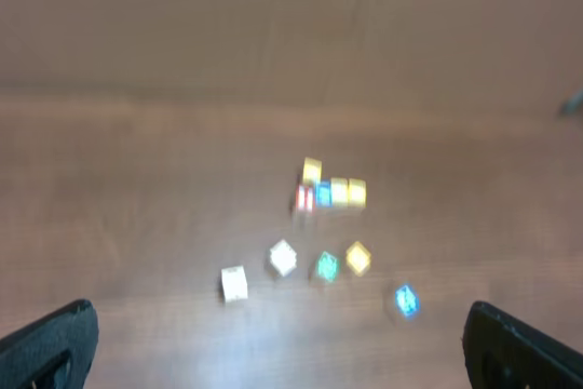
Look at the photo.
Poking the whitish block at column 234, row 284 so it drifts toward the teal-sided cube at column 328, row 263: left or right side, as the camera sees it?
Left.
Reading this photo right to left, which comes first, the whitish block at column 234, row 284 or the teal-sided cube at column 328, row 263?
The teal-sided cube.
